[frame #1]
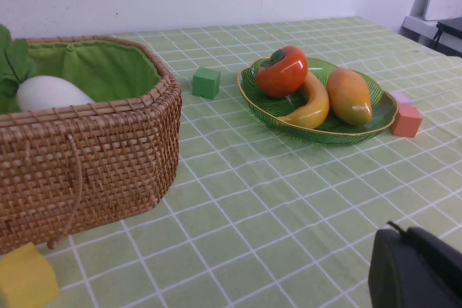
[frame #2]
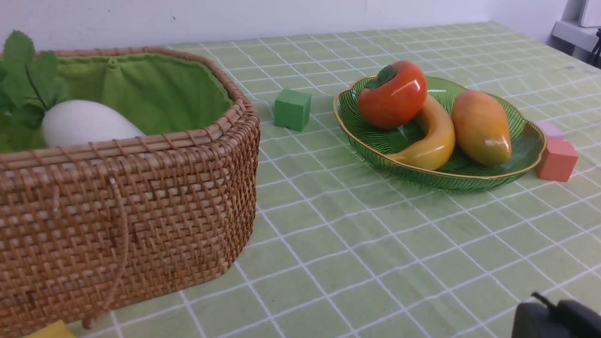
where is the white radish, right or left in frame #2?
left
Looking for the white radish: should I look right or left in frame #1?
left
